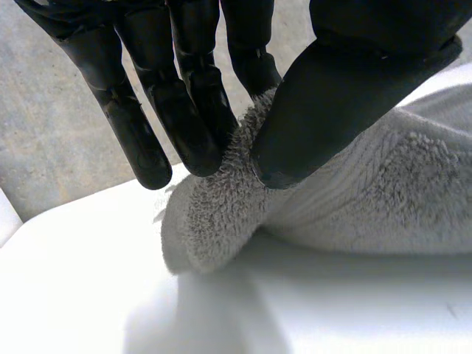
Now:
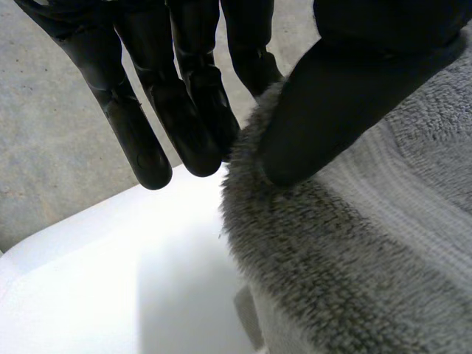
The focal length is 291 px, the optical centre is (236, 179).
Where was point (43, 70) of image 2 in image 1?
[72, 75]
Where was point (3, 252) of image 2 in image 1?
[23, 222]
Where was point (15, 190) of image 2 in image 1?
[38, 171]
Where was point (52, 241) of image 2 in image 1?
[65, 216]
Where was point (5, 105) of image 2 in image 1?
[39, 100]
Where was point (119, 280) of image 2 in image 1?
[119, 247]
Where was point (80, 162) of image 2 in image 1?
[94, 153]
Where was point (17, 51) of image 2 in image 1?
[54, 58]
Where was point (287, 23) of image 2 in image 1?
[283, 52]
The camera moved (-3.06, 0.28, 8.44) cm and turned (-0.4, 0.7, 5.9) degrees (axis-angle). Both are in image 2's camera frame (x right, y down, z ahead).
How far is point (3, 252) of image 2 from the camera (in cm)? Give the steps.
Same point in image 1: (23, 222)
Lens distortion: small
Corrected for the turn = (23, 222) rotated by (0.4, -0.7, -5.9) degrees = (23, 242)
Shift in x = 23 − 3 = 20 px
Pixels from centre = 23 − 236 = -213 px
Depth = (focal length × move right − pixels from centre × move ahead) / shift = (291 × (-3.06) − (-213) × 8.44) / 20 = (-890.46 − (-1797.72)) / 20 = 907.26 / 20 = 45.4 cm
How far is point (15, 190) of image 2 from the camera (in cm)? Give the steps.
Same point in image 1: (38, 171)
Lens distortion: small
Corrected for the turn = (38, 171) rotated by (0.4, -0.7, -5.9) degrees = (33, 190)
Shift in x = 33 − 15 = 18 px
Pixels from centre = 33 − 236 = -203 px
Depth = (focal length × move right − pixels from centre × move ahead) / shift = (291 × (-3.06) − (-203) × 8.44) / 18 = (-890.46 − (-1713.32)) / 18 = 822.86 / 18 = 45.7 cm
